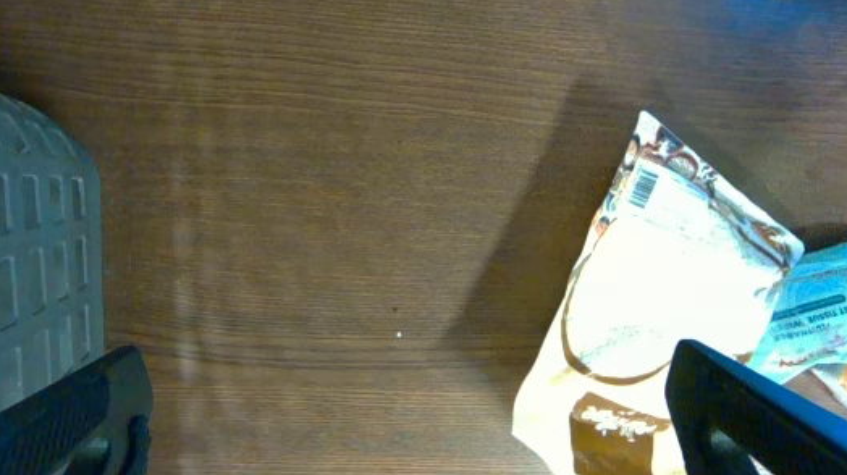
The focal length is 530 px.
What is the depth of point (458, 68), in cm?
33.7
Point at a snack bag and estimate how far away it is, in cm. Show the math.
Pixel: (689, 257)
Opposite edges: (571, 279), (741, 356)
Size in the image = √((741 − 571)² + (356 − 279)²) = 187 px
Physical size ≈ 11.6 cm
Depth = focal length × physical size / size in the image = 530 × 11.6 / 187 = 32.9 cm
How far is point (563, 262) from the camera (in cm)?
34.4
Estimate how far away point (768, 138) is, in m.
0.354
